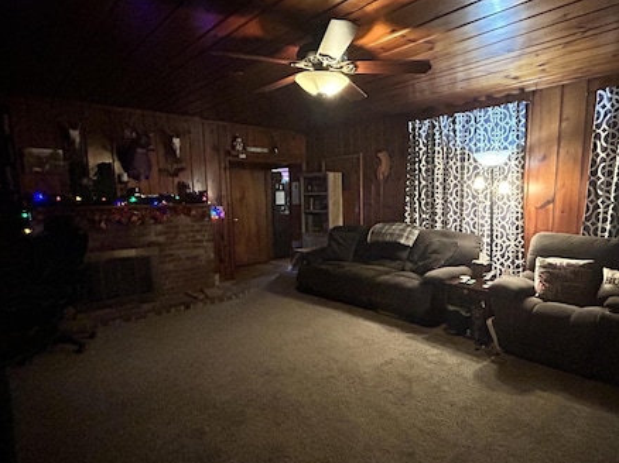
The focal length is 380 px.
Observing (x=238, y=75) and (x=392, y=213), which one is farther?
(x=392, y=213)

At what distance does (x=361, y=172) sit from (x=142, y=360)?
377 centimetres

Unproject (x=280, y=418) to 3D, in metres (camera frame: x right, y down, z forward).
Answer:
(-0.16, 1.08, 2.17)

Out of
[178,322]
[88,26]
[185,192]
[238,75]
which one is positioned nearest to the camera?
[88,26]

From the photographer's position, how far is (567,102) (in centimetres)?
352

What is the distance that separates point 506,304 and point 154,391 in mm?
2617

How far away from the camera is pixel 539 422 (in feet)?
6.55

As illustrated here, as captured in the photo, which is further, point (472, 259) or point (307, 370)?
point (472, 259)

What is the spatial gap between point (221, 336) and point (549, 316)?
269 centimetres

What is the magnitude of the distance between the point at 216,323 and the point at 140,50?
2.43 meters

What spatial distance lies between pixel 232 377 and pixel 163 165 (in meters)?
3.26

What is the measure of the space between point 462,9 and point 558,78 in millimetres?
1907

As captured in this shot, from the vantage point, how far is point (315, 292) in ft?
15.7

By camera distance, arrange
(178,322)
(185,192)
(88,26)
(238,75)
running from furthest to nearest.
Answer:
1. (185,192)
2. (178,322)
3. (238,75)
4. (88,26)

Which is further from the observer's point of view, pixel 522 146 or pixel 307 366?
pixel 522 146

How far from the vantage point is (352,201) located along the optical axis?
5759 millimetres

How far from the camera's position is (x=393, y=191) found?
17.0 ft

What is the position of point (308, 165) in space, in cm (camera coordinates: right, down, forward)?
(2, -108, 639)

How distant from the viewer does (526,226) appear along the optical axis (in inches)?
153

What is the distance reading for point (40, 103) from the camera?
14.1ft

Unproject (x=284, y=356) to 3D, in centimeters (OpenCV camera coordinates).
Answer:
(-19, 100, 301)

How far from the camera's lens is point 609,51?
270cm

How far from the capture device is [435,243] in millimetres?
4192
